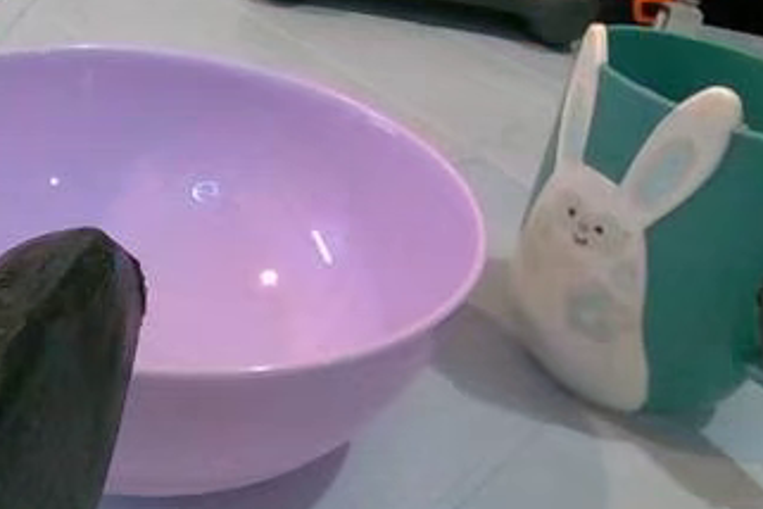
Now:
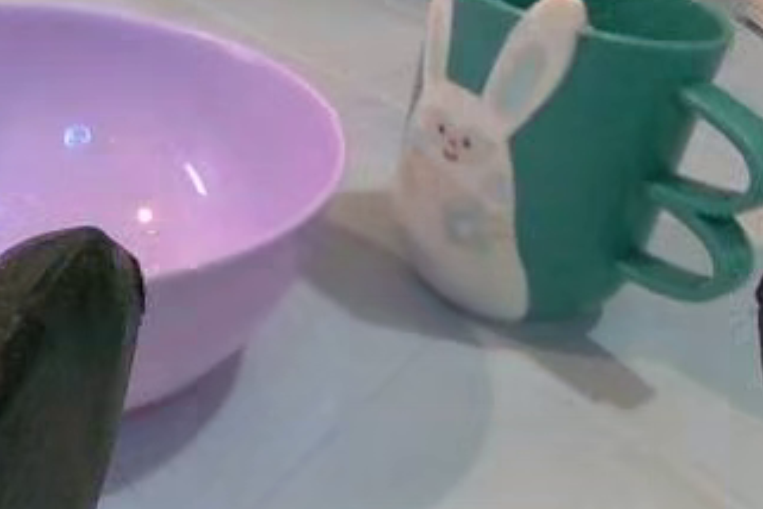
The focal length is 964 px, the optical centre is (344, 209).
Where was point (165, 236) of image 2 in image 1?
[284, 299]
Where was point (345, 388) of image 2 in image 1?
[456, 471]
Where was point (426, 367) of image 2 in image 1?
[537, 454]
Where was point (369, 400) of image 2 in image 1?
[480, 486]
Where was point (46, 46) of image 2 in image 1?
[177, 96]
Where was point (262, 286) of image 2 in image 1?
[399, 374]
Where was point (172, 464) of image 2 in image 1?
out of view
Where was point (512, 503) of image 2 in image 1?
out of view
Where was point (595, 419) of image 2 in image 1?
out of view
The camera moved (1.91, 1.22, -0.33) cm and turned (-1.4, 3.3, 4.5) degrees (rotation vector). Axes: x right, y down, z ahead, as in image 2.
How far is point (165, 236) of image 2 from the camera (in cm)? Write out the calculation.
Match in image 1: (284, 299)
Lens distortion: small
Corrected for the turn = (284, 299) rotated by (1.4, -3.3, -4.5) degrees = (235, 282)
Parallax in x = 235 - 165 = 70 px
Pixels from centre = 235 - 344 = -109 px
Depth = (focal length * move right - pixels from centre * move ahead) / parallax = (964 * 1.91 - (-109) * (-0.33)) / 70 = (1841.24 - 35.97) / 70 = 1805.27 / 70 = 25.8 cm
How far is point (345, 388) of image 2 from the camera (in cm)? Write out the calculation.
Match in image 1: (456, 471)
Lens distortion: small
Corrected for the turn = (456, 471) rotated by (1.4, -3.3, -4.5) degrees = (419, 437)
Parallax in x = 419 - 345 = 74 px
Pixels from centre = 419 - 344 = 75 px
Depth = (focal length * move right - pixels from centre * move ahead) / parallax = (964 * 1.91 - 75 * (-0.33)) / 74 = (1841.24 - (-24.75)) / 74 = 1865.99 / 74 = 25.2 cm
